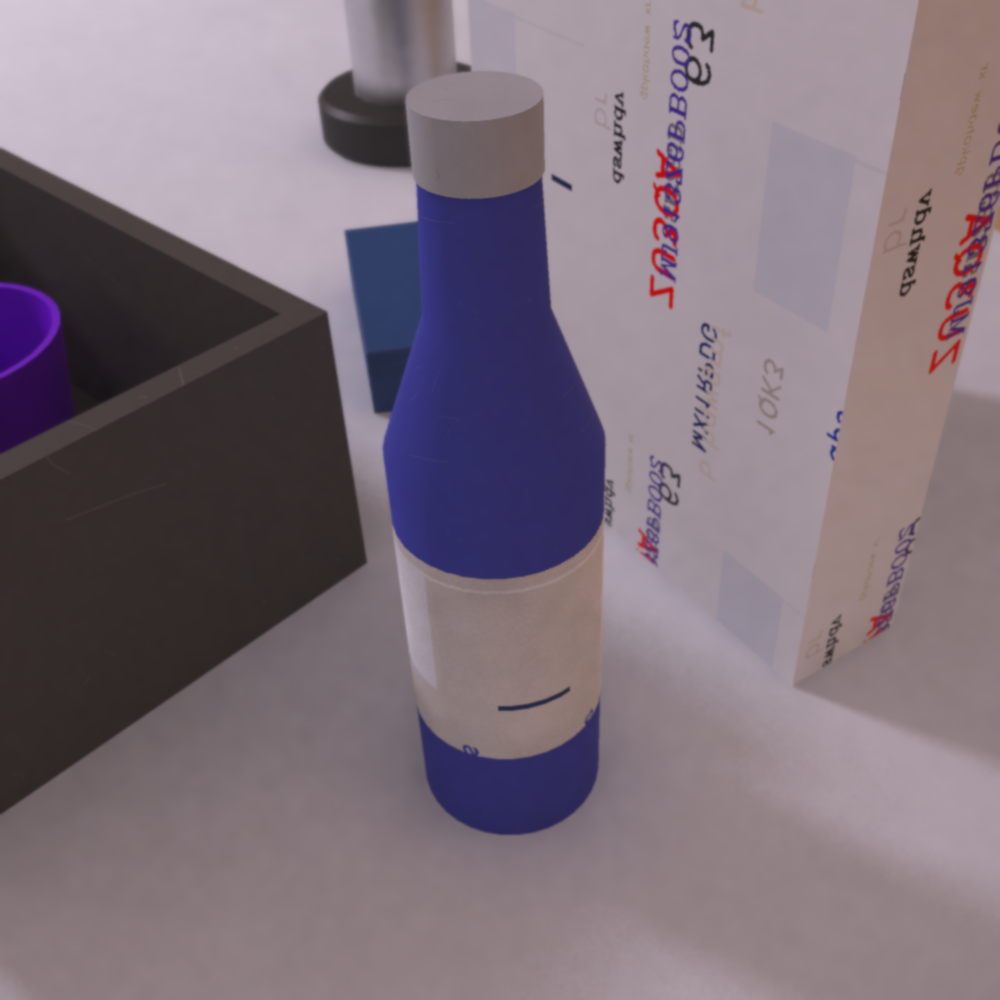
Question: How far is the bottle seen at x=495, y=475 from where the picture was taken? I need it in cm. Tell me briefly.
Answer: About 27.8 cm.

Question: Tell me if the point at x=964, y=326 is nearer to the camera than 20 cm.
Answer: No.

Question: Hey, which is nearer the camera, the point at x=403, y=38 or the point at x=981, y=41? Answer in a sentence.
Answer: That would be the point at x=981, y=41.

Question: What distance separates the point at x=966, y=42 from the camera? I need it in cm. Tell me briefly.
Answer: About 27.8 cm.

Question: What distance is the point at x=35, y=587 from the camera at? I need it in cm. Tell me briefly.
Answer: Around 35.5 cm.

